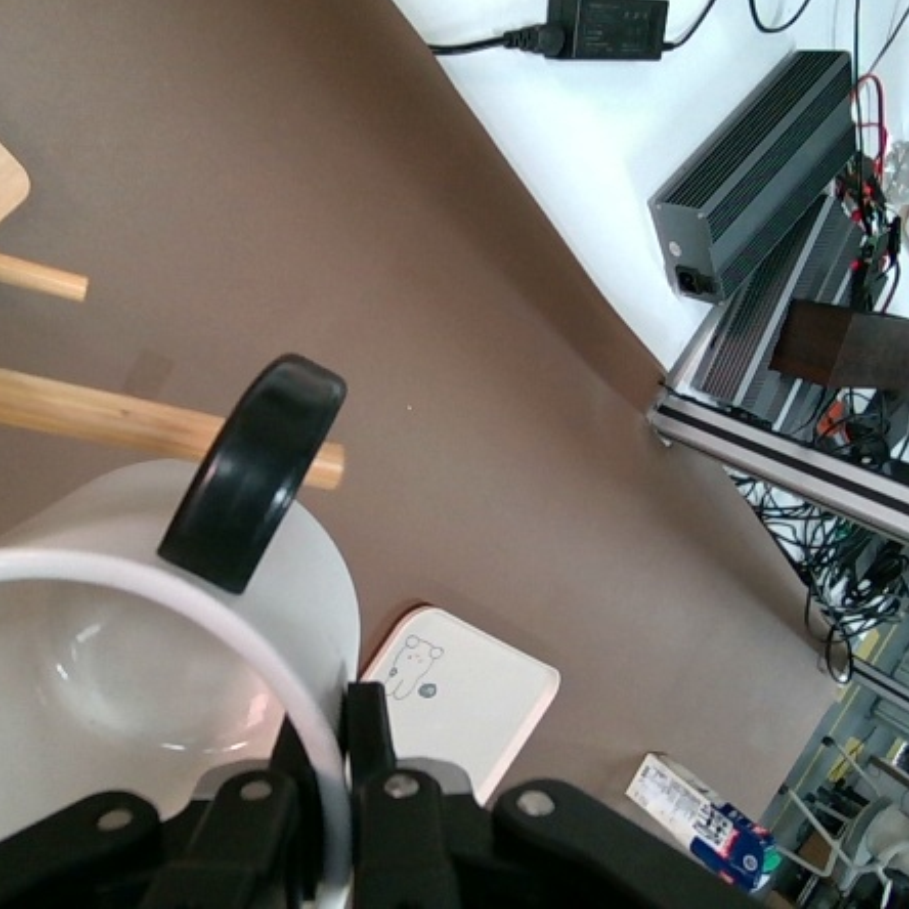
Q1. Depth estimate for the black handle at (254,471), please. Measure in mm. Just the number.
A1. 139

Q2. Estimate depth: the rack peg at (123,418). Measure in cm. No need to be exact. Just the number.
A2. 20

